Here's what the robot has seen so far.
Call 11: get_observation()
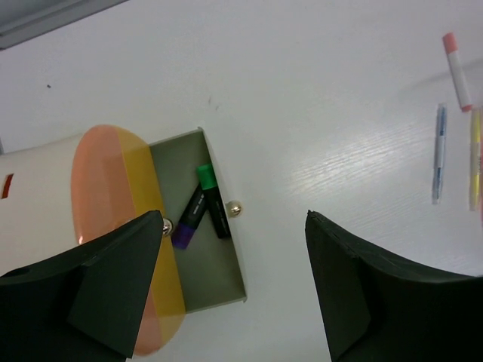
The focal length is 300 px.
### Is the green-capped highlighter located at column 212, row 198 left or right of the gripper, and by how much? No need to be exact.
Probably 34 mm left.

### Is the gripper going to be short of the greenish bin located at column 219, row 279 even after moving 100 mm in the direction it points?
nope

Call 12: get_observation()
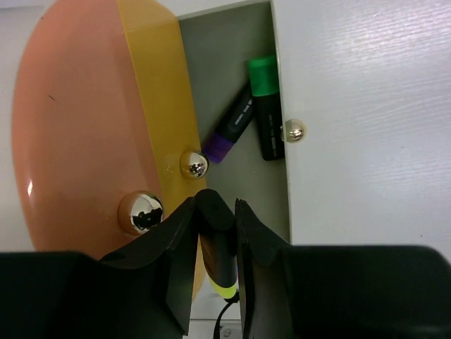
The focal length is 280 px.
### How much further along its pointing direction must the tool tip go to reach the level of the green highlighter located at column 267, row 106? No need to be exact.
128 mm more.

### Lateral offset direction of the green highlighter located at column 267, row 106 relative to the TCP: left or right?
Pretty sure it's right.

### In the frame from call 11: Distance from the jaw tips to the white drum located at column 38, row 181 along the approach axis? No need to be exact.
About 62 mm along the axis.

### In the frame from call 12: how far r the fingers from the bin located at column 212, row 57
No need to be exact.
That's about 168 mm.

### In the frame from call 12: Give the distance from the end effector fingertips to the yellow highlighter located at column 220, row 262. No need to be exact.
Close to 30 mm.

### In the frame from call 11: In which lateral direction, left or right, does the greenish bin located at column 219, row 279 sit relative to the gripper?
Left for the greenish bin located at column 219, row 279.

